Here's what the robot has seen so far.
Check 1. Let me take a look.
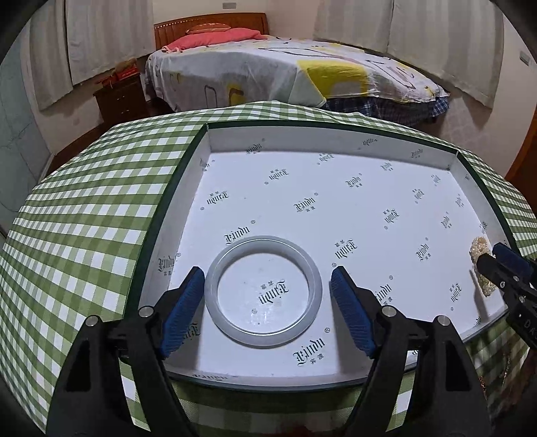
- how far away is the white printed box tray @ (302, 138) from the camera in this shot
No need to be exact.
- 20cm.
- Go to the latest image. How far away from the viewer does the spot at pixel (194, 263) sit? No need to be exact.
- 13cm.
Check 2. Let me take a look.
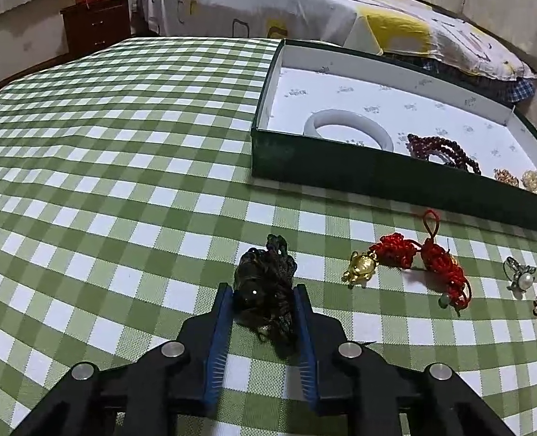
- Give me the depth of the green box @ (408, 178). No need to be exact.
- 16cm.
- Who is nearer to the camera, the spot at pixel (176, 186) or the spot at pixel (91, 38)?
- The spot at pixel (176, 186).
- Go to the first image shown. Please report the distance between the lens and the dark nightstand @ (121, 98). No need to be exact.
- 122cm.
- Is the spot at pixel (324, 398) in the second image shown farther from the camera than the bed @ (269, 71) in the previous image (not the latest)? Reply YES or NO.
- NO.
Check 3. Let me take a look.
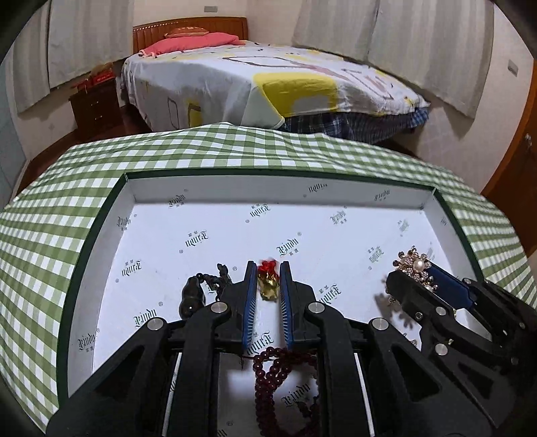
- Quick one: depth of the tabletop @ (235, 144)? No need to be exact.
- 26cm.
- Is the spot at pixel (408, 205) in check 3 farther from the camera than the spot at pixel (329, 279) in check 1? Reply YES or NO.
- YES.
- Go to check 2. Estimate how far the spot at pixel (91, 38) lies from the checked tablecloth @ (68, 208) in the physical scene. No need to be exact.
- 198cm.
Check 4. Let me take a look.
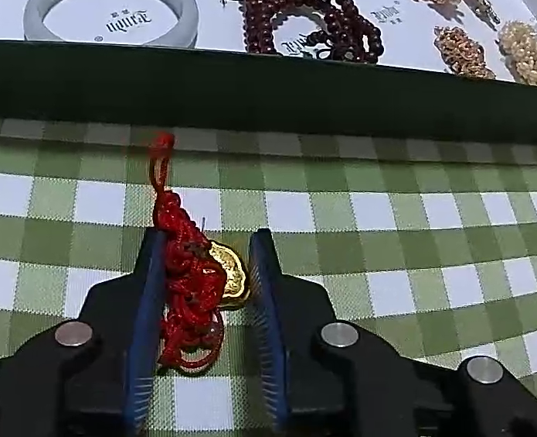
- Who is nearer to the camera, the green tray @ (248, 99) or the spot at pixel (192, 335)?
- The spot at pixel (192, 335).
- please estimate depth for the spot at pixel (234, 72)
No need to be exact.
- 13cm.
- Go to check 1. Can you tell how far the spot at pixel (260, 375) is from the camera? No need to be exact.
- 9cm.
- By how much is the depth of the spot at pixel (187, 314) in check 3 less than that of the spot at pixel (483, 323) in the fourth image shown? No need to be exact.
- 4cm.
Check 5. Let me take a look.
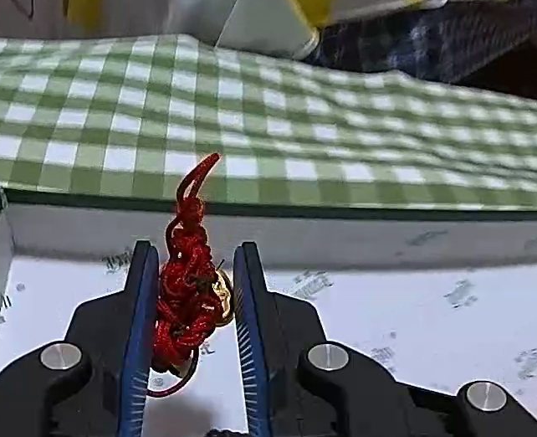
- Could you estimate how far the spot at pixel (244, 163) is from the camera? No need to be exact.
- 24cm.
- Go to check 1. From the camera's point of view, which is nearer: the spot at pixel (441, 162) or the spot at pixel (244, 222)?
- The spot at pixel (244, 222).
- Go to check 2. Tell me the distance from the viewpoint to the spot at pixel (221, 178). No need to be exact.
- 18cm.
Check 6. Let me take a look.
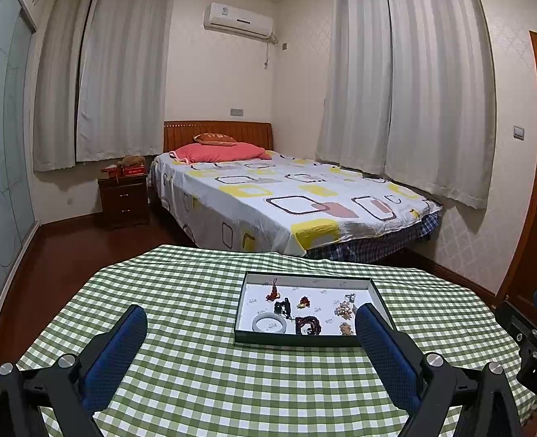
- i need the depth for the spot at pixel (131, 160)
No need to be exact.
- 199cm.
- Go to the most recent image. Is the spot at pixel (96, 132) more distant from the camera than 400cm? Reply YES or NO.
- NO.
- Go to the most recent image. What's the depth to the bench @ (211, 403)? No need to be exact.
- 30cm.
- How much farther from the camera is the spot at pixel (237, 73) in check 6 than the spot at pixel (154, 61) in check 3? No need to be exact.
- 196cm.
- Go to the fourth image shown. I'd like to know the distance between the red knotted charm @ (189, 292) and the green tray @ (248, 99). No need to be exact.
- 6cm.
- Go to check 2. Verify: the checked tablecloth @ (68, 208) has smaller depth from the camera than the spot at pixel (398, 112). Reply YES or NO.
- YES.
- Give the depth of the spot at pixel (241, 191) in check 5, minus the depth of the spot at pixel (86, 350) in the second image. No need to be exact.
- 13cm.
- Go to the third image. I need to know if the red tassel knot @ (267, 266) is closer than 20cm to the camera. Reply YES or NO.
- YES.
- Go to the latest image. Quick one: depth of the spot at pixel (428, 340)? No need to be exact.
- 42cm.
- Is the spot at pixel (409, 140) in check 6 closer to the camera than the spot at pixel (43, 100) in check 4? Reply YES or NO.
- NO.
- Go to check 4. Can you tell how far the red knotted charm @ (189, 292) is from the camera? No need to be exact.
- 12cm.
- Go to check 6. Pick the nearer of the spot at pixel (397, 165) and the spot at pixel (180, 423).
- The spot at pixel (180, 423).
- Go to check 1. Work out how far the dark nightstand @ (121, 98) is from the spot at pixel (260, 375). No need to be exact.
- 202cm.
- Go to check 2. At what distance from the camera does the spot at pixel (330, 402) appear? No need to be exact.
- 6cm.
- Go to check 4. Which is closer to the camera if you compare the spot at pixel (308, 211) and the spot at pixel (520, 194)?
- The spot at pixel (308, 211).
